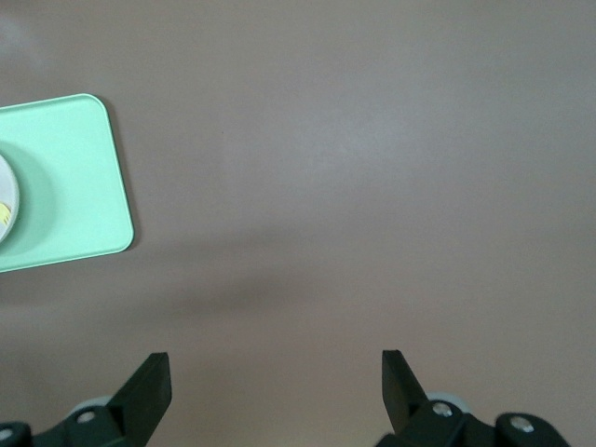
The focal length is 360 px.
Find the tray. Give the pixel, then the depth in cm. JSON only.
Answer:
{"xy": [64, 186], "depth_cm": 60.5}

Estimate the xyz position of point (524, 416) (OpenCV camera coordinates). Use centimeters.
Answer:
(6.0, 5.2, 9.6)

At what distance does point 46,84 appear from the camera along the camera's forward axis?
587mm

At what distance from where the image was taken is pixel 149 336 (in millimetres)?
639

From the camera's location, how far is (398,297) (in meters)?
0.63

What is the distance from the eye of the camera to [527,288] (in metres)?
0.63

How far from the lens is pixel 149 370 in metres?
0.13

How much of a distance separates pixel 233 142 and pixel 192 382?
1.427 feet

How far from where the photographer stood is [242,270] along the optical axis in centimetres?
62.6

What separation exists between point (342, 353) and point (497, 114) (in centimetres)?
48.9

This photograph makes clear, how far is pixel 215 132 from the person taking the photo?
598mm

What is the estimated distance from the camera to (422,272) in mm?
628

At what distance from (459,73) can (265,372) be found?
2.006ft

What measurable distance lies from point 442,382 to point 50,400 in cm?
71.6

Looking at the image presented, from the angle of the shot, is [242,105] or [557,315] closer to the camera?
[242,105]

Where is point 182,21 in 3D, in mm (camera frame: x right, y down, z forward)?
(-191, -328, 577)

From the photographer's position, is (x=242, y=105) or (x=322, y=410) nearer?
(x=242, y=105)
